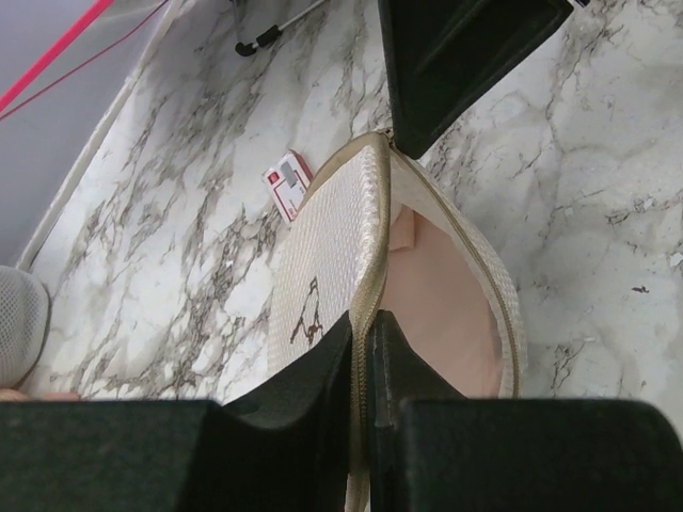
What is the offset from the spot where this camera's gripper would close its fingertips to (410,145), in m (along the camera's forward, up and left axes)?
(0.040, 0.066, -0.021)

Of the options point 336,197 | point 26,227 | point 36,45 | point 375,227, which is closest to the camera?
point 375,227

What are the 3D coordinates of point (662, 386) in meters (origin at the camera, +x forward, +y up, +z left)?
(0.234, -0.072, -0.176)

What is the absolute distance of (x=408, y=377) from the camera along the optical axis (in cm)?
8.8

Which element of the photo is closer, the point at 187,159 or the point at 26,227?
the point at 187,159

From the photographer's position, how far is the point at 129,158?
0.570 meters

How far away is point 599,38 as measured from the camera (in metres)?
0.308

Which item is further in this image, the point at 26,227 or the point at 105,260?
the point at 26,227

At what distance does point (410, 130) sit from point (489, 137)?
6.79 inches

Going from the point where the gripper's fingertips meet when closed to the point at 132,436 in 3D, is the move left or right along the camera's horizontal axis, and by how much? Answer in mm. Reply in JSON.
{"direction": "left", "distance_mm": 22}

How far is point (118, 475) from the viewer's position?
31 mm

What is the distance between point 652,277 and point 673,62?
14.5cm

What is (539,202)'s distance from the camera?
11.77 inches

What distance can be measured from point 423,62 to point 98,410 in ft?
0.527

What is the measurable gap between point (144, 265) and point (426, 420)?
510 mm

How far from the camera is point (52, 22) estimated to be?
564 mm

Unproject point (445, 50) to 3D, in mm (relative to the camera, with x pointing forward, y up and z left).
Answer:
(163, 73, -37)

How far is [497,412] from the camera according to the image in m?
0.032

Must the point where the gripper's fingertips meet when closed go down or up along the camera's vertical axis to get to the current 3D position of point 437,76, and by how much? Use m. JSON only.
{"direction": "up", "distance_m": 0.087}

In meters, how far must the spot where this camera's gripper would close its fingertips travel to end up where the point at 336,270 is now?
0.035

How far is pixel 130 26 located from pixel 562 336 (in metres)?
0.635

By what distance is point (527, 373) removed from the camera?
0.894 feet

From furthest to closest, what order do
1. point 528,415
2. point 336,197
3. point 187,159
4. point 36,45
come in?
point 36,45
point 187,159
point 336,197
point 528,415

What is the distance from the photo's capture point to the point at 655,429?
31 millimetres

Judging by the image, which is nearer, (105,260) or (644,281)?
(644,281)

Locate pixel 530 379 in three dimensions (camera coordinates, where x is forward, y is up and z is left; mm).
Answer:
(271, -75, -116)

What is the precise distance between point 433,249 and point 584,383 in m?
0.124
